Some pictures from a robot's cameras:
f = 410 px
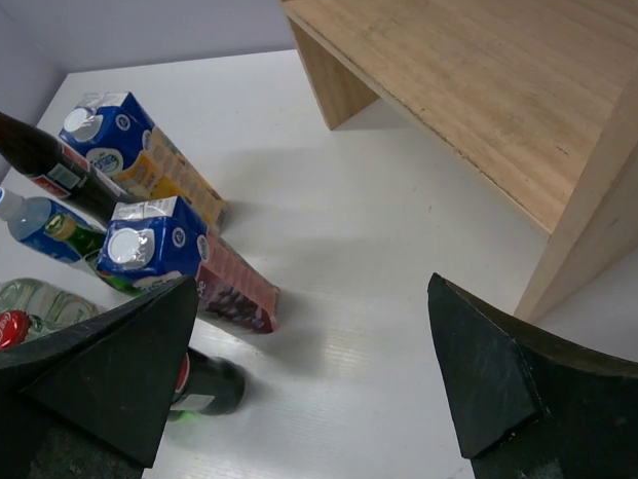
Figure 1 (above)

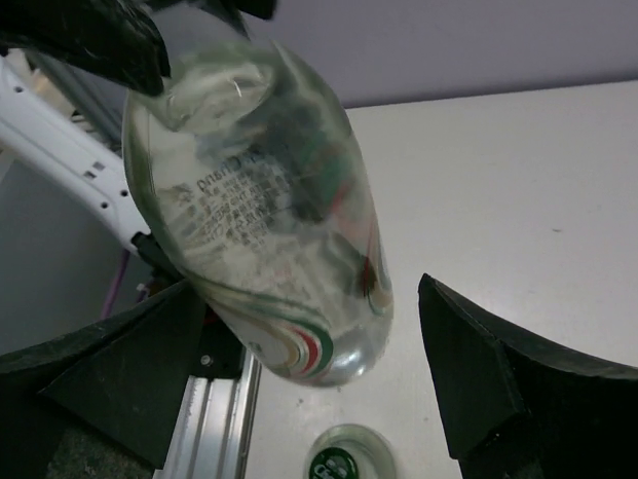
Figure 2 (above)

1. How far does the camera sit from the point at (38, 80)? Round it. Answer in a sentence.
That's 0.64 meters.
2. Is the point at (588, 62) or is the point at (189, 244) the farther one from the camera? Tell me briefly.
Probably the point at (588, 62).
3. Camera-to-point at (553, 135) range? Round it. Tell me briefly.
Roughly 0.49 meters from the viewpoint.
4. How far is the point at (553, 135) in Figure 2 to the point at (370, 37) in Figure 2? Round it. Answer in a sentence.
My estimate is 0.26 meters.
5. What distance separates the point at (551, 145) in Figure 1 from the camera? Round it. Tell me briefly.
Estimated at 0.27 meters.
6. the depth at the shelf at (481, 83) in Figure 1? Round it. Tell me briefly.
Roughly 0.31 meters from the viewpoint.
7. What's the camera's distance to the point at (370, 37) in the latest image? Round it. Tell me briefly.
Approximately 0.51 meters.
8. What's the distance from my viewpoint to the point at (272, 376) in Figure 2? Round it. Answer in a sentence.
It's roughly 0.41 meters from the lens.
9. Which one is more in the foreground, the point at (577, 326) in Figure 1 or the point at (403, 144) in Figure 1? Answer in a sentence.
Pretty sure it's the point at (577, 326) in Figure 1.
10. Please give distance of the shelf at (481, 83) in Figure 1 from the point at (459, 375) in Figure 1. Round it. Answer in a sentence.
I get 0.27 meters.
